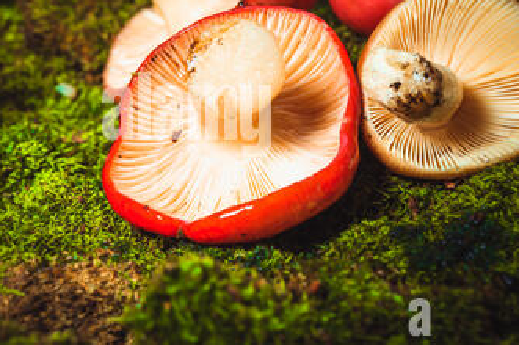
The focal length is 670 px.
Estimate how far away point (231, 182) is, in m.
0.189
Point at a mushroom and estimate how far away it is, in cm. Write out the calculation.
Location: (235, 129)
Opposite edges: (116, 210), (345, 50)
Span in the image = sqrt((345 - 116)^2 + (210 - 50)^2) = 279 px
Physical span ≈ 7.8 cm
Distance from the camera = focal length * physical span / span in the image = 670 * 7.8 / 279 = 18.7 cm
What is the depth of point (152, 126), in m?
0.207
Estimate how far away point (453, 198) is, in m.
0.182
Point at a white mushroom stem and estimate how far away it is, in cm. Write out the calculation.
Location: (235, 77)
Opposite edges: (228, 138), (242, 19)
Span in the image = sqrt((242 - 228)^2 + (138 - 19)^2) = 120 px
Physical span ≈ 3.2 cm
Distance from the camera = focal length * physical span / span in the image = 670 * 3.2 / 120 = 17.9 cm
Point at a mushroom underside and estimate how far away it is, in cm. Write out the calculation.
Location: (217, 157)
Opposite edges: (113, 179), (345, 72)
Span in the image = sqrt((345 - 113)^2 + (179 - 72)^2) = 255 px
Physical span ≈ 7.4 cm
Distance from the camera = focal length * physical span / span in the image = 670 * 7.4 / 255 = 19.4 cm
